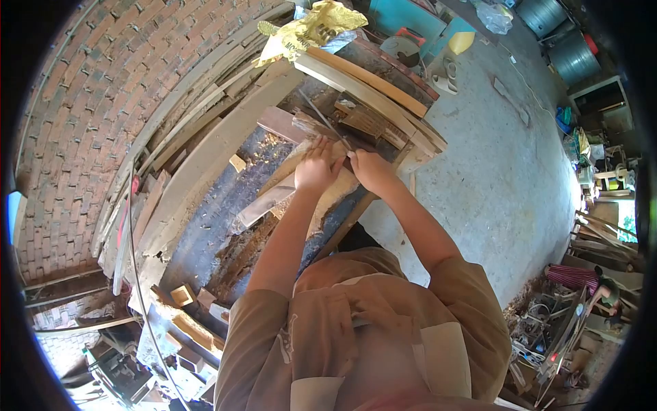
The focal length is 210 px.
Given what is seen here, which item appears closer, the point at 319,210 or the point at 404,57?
the point at 319,210

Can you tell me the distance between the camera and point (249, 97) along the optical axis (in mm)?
879

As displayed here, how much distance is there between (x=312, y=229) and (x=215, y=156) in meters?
0.722

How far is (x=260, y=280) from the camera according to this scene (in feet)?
0.952

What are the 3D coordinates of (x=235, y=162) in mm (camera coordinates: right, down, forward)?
(-289, -134, 586)

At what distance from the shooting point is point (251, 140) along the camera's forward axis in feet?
1.976

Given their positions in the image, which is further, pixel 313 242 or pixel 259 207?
pixel 313 242

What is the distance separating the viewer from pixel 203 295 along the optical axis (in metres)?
0.582

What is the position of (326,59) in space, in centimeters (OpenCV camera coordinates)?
(-1.3, -49.1, 58.1)

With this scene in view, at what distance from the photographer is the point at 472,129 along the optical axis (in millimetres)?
1390

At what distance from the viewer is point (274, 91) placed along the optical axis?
92.8 centimetres

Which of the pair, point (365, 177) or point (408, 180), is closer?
point (365, 177)

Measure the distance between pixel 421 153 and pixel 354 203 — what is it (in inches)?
15.59

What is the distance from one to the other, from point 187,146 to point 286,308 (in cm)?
114.7

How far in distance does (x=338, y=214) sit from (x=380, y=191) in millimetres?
244

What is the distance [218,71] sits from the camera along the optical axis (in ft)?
3.195

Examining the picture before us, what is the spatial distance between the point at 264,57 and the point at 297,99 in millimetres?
686

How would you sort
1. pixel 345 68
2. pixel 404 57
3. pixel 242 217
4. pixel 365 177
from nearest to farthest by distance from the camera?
pixel 365 177
pixel 242 217
pixel 345 68
pixel 404 57

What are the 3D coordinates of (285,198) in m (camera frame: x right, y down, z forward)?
(-0.101, -0.017, 0.460)

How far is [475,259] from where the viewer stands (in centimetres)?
139.3

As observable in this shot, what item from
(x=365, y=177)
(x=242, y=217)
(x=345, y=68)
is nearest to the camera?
(x=365, y=177)

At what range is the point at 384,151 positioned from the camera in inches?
24.74

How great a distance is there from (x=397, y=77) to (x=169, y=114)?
4.165ft
